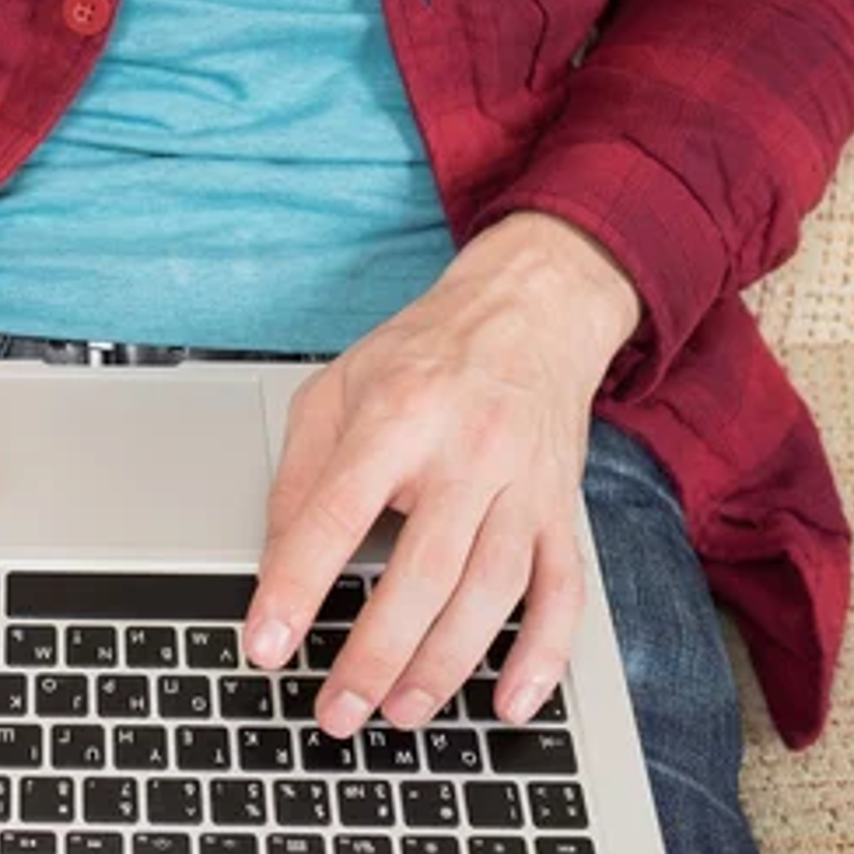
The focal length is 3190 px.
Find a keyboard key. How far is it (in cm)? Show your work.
Pixel: (127, 596)
Edges: (5, 596), (250, 600)
Size in pixels = √((250 - 5)² + (600 - 596)²) = 245 px
True size ≈ 7.7 cm
Depth = focal length · true size / size in pixels = 3190 · 7.7 / 245 = 100.3 cm
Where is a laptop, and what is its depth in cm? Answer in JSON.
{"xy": [117, 729], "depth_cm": 97.8}
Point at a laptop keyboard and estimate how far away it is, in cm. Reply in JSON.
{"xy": [113, 743], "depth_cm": 97.5}
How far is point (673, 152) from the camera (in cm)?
106.5
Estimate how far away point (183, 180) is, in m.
1.11
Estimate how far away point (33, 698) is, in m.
0.99
